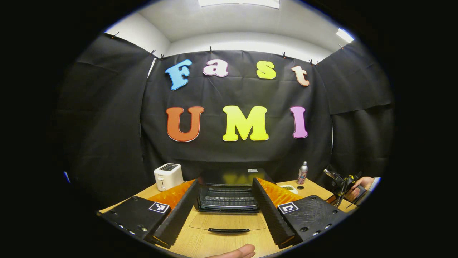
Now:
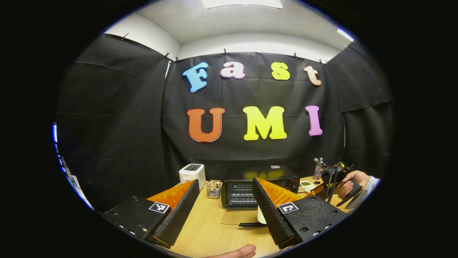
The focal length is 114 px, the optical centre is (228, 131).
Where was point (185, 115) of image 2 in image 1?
[164, 113]
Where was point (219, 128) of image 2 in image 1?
[197, 128]
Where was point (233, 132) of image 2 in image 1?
[212, 131]
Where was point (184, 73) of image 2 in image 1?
[167, 71]
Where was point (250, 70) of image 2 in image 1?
[234, 68]
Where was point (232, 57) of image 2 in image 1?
[217, 55]
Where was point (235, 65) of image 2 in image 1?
[219, 62]
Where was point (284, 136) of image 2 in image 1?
[266, 137]
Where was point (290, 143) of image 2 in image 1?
[272, 145]
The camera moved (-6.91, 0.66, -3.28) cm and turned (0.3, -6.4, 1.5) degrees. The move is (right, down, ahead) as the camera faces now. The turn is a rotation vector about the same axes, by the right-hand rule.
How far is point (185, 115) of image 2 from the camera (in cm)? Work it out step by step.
In image 1: (164, 113)
Lens distortion: too large to triangulate
Depth ≈ 92.1 cm
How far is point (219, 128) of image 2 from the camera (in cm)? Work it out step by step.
In image 1: (197, 128)
Lens distortion: small
With the camera's turn undone = (197, 128) rotated by (-0.3, 6.4, -1.5) degrees = (210, 129)
Shift in x = 210 - 219 = -9 px, too small to triangulate
Depth ≈ 89.4 cm
